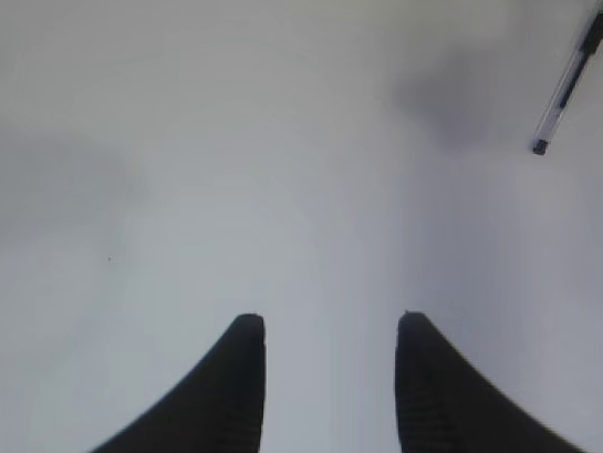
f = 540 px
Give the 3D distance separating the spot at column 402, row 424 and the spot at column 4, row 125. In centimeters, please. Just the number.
38.5
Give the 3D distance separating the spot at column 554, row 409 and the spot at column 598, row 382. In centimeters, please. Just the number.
3.5
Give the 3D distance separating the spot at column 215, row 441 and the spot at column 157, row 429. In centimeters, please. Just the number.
0.8
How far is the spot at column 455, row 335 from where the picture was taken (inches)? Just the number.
14.7
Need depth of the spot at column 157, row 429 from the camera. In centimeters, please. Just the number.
7.7
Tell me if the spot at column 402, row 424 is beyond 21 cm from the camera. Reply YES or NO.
NO
